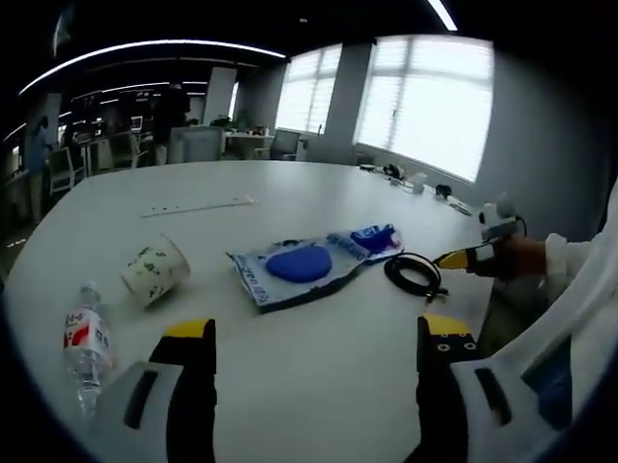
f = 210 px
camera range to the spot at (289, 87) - 3759 millimeters
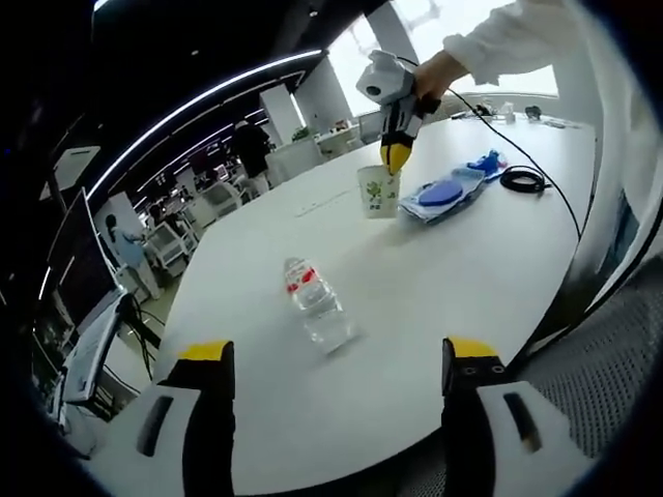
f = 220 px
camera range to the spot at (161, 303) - 2395 millimeters
